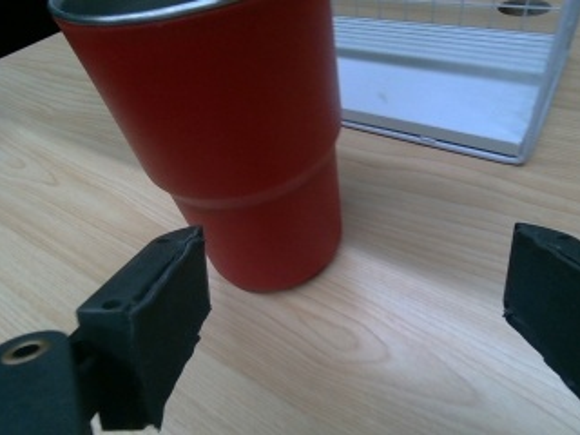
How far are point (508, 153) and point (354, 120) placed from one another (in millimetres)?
103

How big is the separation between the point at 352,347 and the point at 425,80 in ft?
0.675

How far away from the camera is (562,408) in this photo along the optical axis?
0.136 meters

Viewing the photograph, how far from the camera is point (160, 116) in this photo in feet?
0.397

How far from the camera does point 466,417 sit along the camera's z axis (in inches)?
5.52

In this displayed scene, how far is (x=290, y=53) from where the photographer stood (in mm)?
116

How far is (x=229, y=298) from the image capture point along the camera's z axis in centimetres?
19.8

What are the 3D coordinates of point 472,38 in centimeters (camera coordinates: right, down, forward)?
(15.0, -14.8, 31.2)

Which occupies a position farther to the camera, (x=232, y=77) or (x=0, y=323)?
(x=0, y=323)

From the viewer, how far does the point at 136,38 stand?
103 millimetres

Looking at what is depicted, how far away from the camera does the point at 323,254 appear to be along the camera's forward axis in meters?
0.189

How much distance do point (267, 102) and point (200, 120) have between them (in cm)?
2.1

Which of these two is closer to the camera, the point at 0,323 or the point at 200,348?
the point at 200,348

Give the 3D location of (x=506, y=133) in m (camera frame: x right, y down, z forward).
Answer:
(0.129, -0.050, 0.225)

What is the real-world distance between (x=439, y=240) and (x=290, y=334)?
0.090m

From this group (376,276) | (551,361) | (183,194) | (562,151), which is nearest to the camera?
(551,361)

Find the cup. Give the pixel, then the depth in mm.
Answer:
(220, 136), 124 mm

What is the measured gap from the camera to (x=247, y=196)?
5.64 inches
